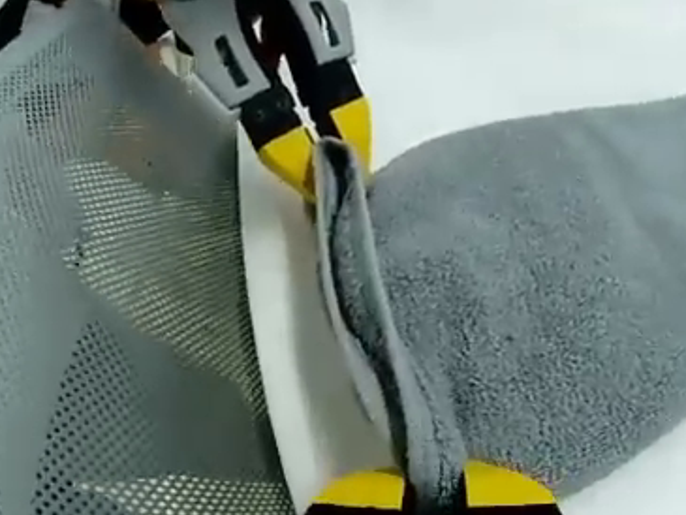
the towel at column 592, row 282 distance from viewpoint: 15 centimeters
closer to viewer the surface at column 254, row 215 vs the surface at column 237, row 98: The surface at column 237, row 98
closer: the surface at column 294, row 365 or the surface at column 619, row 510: The surface at column 619, row 510
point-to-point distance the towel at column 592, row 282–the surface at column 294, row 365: 13 centimeters
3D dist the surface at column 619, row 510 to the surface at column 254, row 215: 23 centimeters
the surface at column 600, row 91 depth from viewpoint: 26 centimeters
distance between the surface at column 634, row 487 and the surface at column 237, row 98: 23 centimeters
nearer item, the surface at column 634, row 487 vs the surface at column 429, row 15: The surface at column 634, row 487
